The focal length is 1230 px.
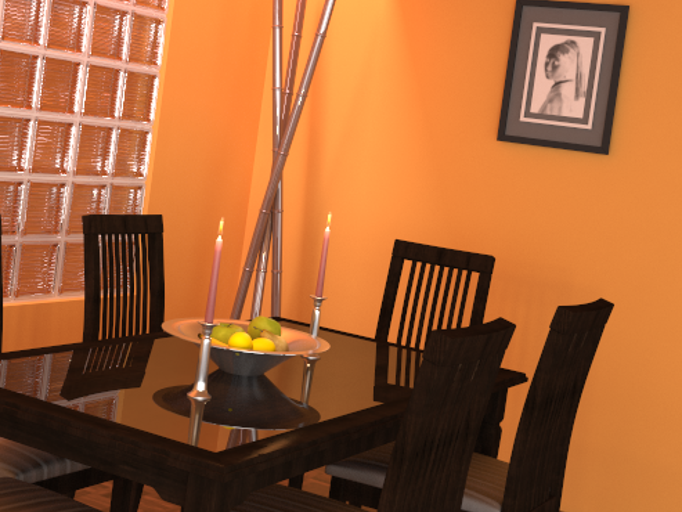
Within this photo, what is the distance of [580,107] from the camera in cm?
378

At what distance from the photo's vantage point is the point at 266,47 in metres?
4.31

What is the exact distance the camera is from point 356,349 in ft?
9.42

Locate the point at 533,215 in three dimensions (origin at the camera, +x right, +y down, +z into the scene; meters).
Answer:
(0.60, -0.13, 3.88)

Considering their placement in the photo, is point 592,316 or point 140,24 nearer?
point 592,316

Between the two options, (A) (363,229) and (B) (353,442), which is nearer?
(B) (353,442)

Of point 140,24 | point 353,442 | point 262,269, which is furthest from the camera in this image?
point 262,269

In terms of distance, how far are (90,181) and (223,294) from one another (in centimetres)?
86

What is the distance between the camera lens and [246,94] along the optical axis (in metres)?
4.26

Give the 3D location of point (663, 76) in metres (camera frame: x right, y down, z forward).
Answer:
(0.96, -0.54, 3.67)

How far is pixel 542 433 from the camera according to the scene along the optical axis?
8.14 feet

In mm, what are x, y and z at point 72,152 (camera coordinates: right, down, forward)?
(-779, -299, 3530)

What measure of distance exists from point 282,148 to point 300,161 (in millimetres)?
346

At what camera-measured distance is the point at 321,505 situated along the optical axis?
2.19m

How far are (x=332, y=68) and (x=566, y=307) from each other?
2049 millimetres

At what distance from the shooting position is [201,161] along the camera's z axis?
13.4ft

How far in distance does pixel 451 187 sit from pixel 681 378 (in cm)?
93

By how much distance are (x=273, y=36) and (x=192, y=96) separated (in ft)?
1.08

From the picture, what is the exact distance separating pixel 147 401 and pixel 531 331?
2.02m

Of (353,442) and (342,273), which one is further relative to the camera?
(342,273)

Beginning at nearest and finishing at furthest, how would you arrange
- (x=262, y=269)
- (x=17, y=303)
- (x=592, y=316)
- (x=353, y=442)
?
(x=353, y=442)
(x=592, y=316)
(x=17, y=303)
(x=262, y=269)

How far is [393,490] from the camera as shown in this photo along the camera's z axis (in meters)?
1.88

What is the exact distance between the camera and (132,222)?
3029 mm
